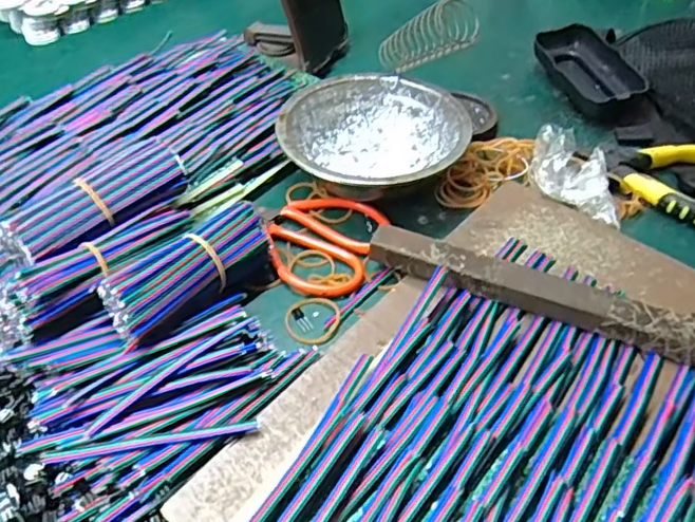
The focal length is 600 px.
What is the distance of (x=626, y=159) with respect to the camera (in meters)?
0.43

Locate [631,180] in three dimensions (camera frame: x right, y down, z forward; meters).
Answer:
(0.197, -0.056, 0.415)

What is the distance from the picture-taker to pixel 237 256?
0.34 m

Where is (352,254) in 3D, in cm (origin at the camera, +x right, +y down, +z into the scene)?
(0.3, -0.4, 37.6)

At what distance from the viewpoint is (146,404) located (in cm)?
29.2

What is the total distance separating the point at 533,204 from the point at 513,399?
0.522 feet

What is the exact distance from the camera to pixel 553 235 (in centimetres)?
38.4

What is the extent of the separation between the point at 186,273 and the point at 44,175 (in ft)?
0.51

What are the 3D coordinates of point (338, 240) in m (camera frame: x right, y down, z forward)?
(-0.006, -0.013, 0.385)

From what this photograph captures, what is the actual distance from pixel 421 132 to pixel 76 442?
0.31 meters

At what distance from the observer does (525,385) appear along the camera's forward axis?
0.989 ft

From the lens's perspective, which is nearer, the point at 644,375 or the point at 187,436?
the point at 187,436

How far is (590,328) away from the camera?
326 millimetres

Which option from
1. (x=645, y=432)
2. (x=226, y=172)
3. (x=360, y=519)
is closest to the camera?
(x=360, y=519)

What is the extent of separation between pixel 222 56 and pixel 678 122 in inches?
14.66

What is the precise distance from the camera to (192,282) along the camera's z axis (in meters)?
0.32

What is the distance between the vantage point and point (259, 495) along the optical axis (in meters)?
0.27

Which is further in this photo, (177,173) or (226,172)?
(226,172)

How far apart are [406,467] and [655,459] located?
0.12 metres

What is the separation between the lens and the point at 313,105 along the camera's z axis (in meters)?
0.44

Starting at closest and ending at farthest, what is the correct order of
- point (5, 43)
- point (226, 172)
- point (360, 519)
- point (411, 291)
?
point (360, 519) → point (411, 291) → point (226, 172) → point (5, 43)

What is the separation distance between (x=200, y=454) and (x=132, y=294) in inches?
3.37

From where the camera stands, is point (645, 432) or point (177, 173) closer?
point (645, 432)
